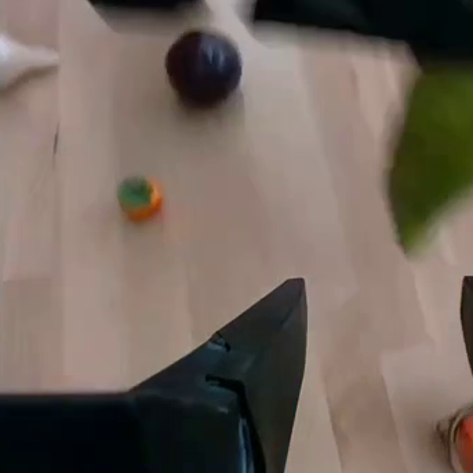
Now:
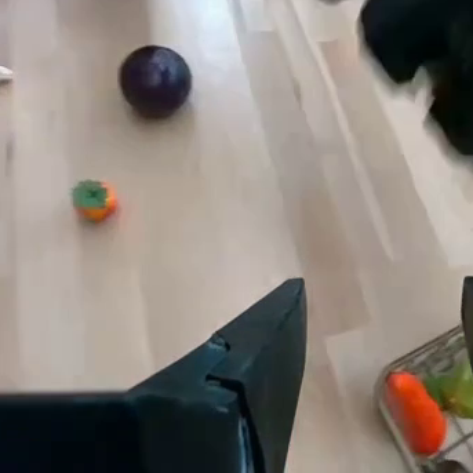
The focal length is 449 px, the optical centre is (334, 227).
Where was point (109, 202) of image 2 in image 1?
[155, 199]
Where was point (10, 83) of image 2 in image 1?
[56, 69]
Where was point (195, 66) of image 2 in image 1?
[245, 51]
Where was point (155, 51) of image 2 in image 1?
[203, 37]
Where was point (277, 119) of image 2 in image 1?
[332, 110]
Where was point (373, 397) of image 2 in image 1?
[430, 424]
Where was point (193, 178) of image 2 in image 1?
[242, 174]
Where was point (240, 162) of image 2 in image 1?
[292, 157]
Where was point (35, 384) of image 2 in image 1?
[78, 391]
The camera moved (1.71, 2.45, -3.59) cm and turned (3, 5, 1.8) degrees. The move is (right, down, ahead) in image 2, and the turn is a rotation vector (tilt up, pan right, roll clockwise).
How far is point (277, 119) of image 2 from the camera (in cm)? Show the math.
Same point in image 1: (332, 110)
Lens distortion: small
Without the rotation = (332, 110) rotated by (-3, -5, -1.8) degrees = (290, 135)
Parallax in y = 135 - 119 = 16 px
Pixels from centre = 135 - 227 = -92 px
Depth = (focal length · move down - pixels from centre · move ahead) / parallax = (449 · 2.45 - (-92) · (-3.59)) / 16 = (1100.05 - 330.28) / 16 = 769.77 / 16 = 48.1 cm
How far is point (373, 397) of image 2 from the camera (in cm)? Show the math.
Same point in image 1: (430, 424)
Lens distortion: small
Without the rotation = (430, 424) rotated by (-3, -5, -1.8) degrees = (398, 447)
Parallax in y = 447 - 397 = 50 px
Pixels from centre = 447 - 227 = 220 px
Depth = (focal length · move down - pixels from centre · move ahead) / parallax = (449 · 2.45 - 220 · (-3.59)) / 50 = (1100.05 - (-789.8)) / 50 = 1889.85 / 50 = 37.8 cm
